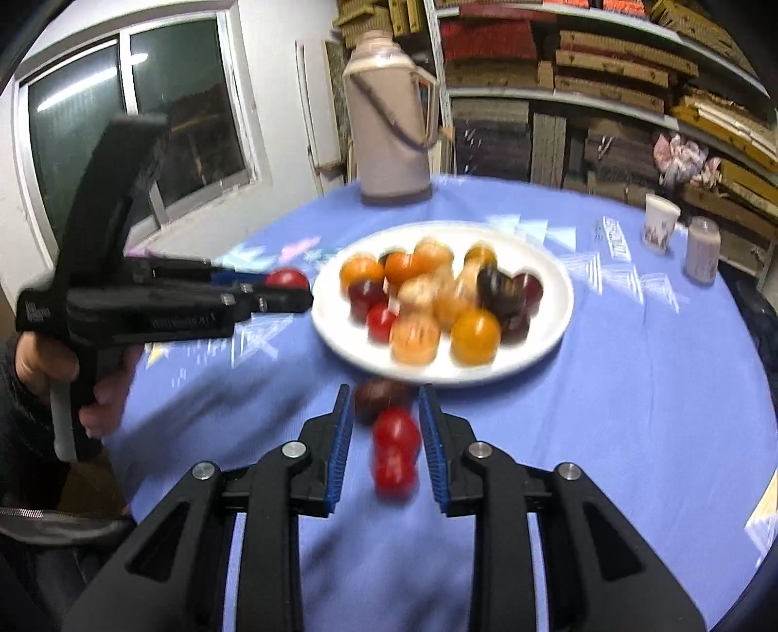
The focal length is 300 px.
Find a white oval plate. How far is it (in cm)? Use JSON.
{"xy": [450, 236], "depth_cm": 37.5}
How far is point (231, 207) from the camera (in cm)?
123.8
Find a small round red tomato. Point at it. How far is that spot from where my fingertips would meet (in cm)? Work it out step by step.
Where the fingertips would meet: pixel (386, 402), depth ~ 12.9 cm
Small round red tomato: pixel (382, 317), depth ~ 25.2 cm
Ahead = object depth - fingertip depth = 25.2 - 12.9 = 12.3 cm
Right of the fingertips ~ -0.3 cm
Down from the fingertips ~ -3.9 cm
Distance = sqrt(ahead**2 + right**2 + down**2) = sqrt(12.3**2 + (-0.3)**2 + (-3.9)**2) = 12.9 cm
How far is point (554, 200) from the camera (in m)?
0.53
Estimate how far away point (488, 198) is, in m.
0.55
